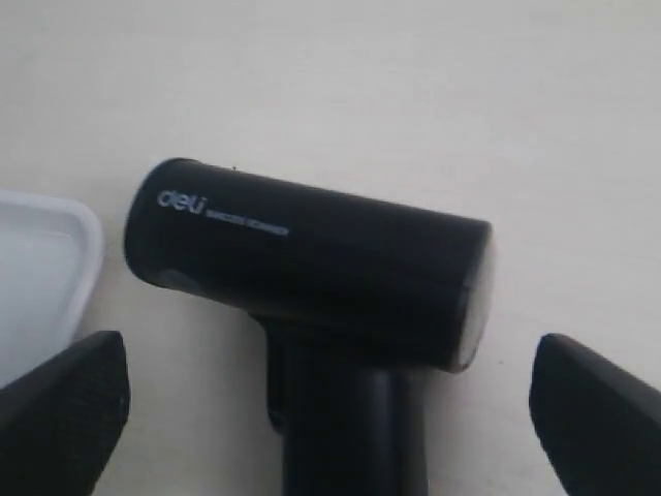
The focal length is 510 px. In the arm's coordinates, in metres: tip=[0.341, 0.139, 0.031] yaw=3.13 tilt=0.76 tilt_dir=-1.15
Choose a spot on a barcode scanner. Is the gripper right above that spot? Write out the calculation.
Barcode scanner: pixel (310, 258)
Going straight down, the gripper lands at: (348, 366)
Gap right in the picture: about -0.007 m
Gap up in the picture: about 0.028 m
Picture right, in the arm's axes = (cos(yaw), sin(yaw)) = (cos(3.13), sin(3.13)) = (-1.000, 0.012)
Picture up, in the arm's axes = (-sin(yaw), cos(yaw)) = (-0.012, -1.000)
Move = gap right * picture right + gap up * picture up = -0.007 * (-1.000, 0.012) + 0.028 * (-0.012, -1.000) = (0.007, -0.028) m
New position = tip + move = (0.341, 0.139) + (0.007, -0.028) = (0.348, 0.111) m
Length of the move = sqrt(0.007^2 + (-0.028)^2) = 0.029 m
Lined up (within 0.02 m)? 0.029 >= 0.02, so no
